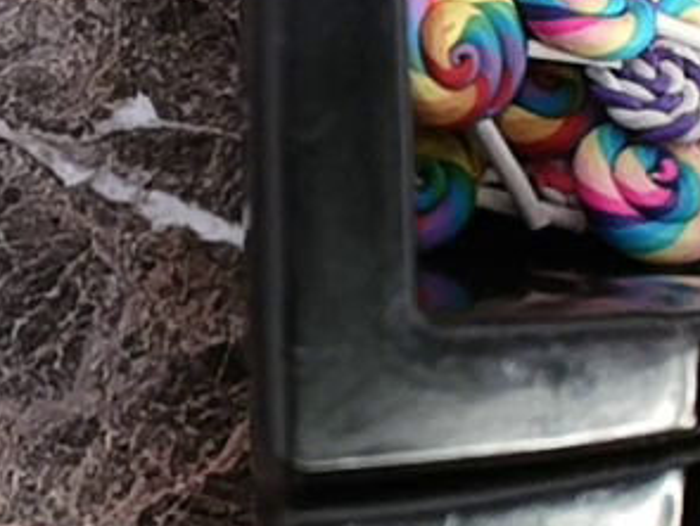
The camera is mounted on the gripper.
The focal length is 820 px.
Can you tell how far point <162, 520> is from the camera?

Its depth is about 15.0 cm.

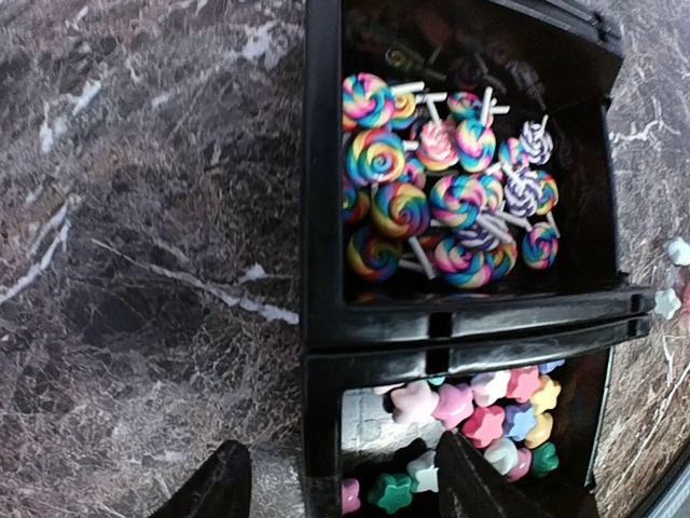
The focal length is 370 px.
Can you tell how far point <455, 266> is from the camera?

Its depth is about 14.9 cm.

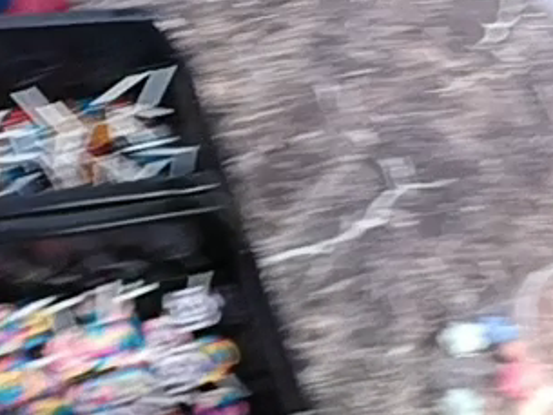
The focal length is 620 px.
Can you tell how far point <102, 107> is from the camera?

Its depth is about 35.8 cm.

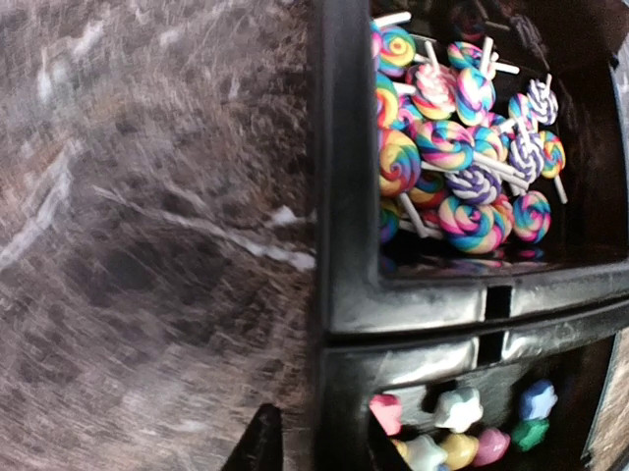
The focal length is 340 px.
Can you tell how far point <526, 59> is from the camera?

Its depth is about 13.6 cm.

